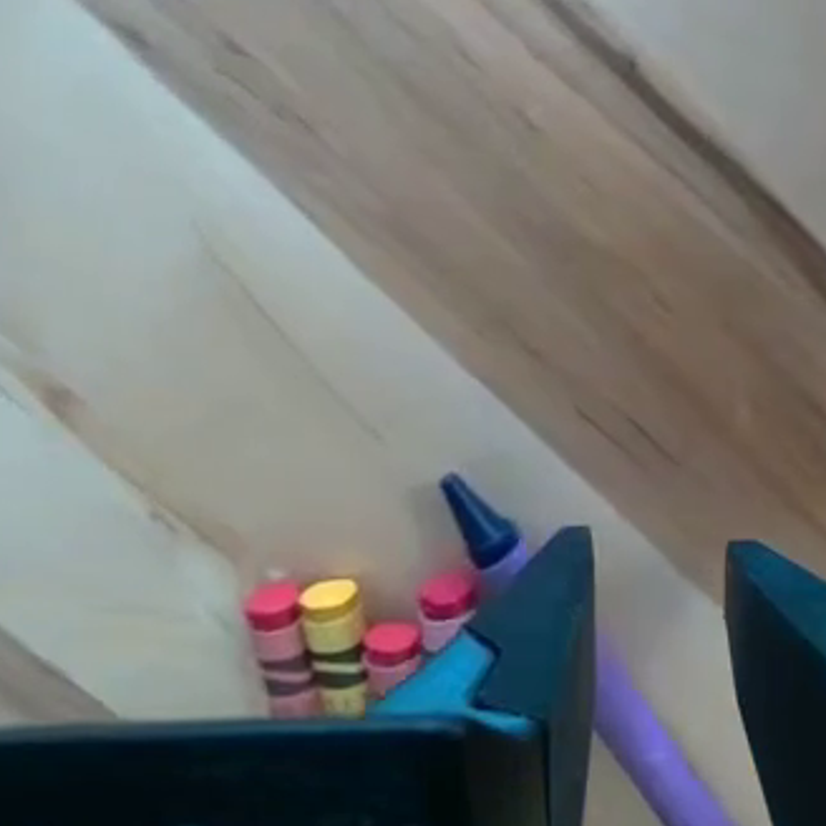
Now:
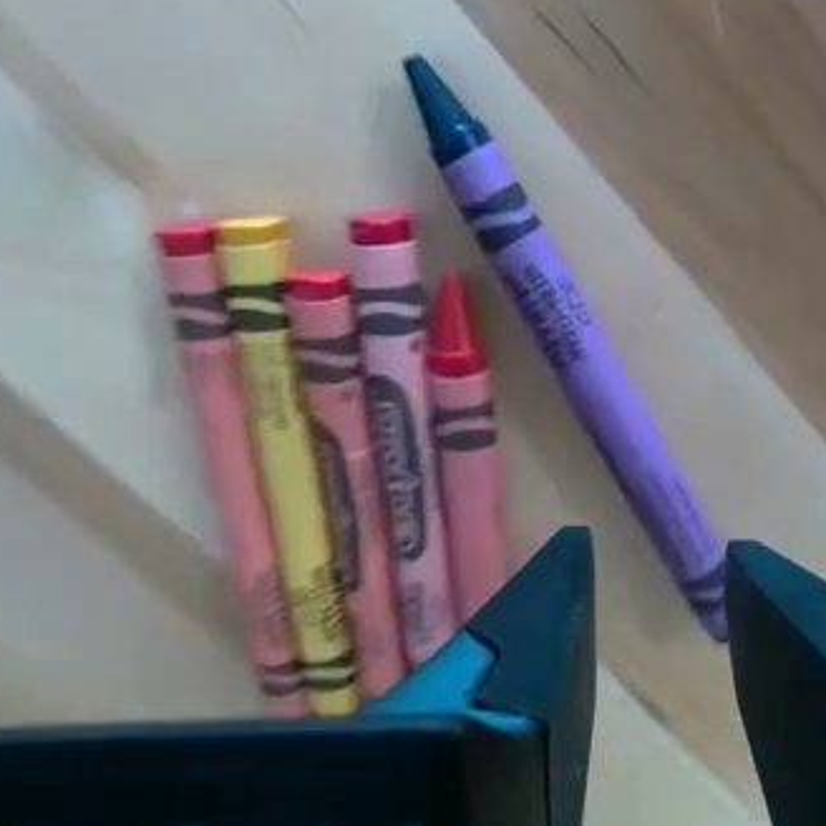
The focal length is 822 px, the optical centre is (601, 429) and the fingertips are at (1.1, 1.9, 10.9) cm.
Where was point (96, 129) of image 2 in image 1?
[193, 515]
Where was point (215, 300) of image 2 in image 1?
[300, 662]
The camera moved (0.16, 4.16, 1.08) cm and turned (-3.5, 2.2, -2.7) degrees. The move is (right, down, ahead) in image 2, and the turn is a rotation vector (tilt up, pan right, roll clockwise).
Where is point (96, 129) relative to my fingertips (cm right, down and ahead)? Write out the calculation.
In image 1: (193, 515)
Lens distortion: small
Without the rotation = (193, 515) rotated by (3.5, -2.2, 2.7) degrees = (152, 445)
Disparity in y = 445 − 129 = 316 px
Pixels from centre = 445 − 429 = 16 px
Depth = (focal length × move down − pixels from centre × move ahead) / disparity = (822 × 4.16 − 16 × 1.08) / 316 = (3419.52 − 17.28) / 316 = 3402.24 / 316 = 10.8 cm
Right of the camera = (x − centre x) × depth / focal length = (96 − 601) × 10.8 / 822 = -6.6 cm
Down from the camera = (y − centre y) × depth / focal length = (129 − 429) × 10.8 / 822 = -3.9 cm
From the fingertips = (right, down, depth) − fingertips = (-6.6, -3.9, 10.8) − (1.1, 1.9, 10.9) = (-7.7, -5.8, -0.1) cm
Between the fingers? no
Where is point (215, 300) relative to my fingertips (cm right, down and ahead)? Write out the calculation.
In image 1: (300, 662)
Lens distortion: small
Without the rotation = (300, 662) rotated by (3.5, -2.2, 2.7) degrees = (259, 597)
Disparity in y = 597 − 300 = 297 px
Pixels from centre = 597 − 429 = 168 px
Depth = (focal length × move down − pixels from centre × move ahead) / disparity = (822 × 4.16 − 168 × 1.08) / 297 = (3419.52 − 181.44) / 297 = 3238.08 / 297 = 10.9 cm
Right of the camera = (x − centre x) × depth / focal length = (215 − 601) × 10.9 / 822 = -5.1 cm
Down from the camera = (y − centre y) × depth / focal length = (300 − 429) × 10.9 / 822 = -1.7 cm
From the fingertips = (right, down, depth) − fingertips = (-5.1, -1.7, 10.9) − (1.1, 1.9, 10.9) = (-6.2, -3.6, 0.0) cm
Between the fingers? no
